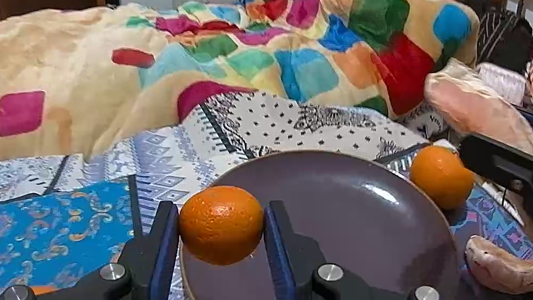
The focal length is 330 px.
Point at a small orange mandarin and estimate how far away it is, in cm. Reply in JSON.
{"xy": [223, 217], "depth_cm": 11.0}
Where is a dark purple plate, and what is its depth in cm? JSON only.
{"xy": [373, 225], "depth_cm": 22.3}
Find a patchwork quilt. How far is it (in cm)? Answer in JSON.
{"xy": [43, 83], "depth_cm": 49.9}
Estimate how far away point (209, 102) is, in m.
0.435
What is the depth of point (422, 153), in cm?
24.4
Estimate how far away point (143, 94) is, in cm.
46.7
